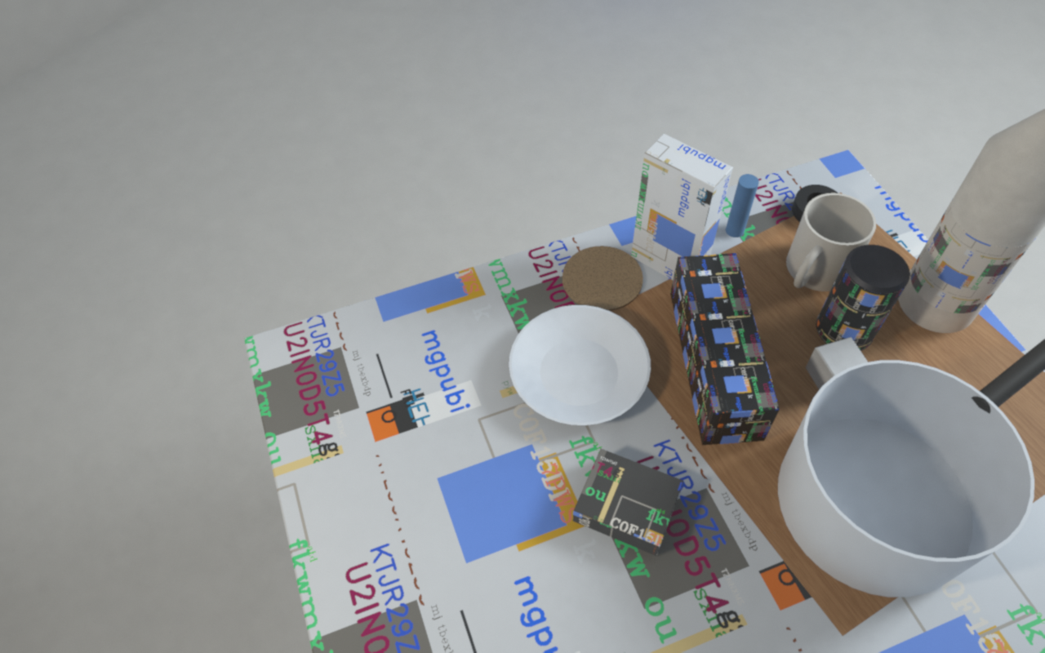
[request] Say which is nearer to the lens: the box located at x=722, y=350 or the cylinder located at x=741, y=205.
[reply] the box
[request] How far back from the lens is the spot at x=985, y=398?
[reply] 0.758 m
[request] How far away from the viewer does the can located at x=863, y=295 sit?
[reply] 0.839 m
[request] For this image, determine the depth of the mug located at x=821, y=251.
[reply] 0.921 m
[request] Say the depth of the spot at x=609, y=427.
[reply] 0.881 m
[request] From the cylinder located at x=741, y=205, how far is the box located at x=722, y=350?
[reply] 0.226 m
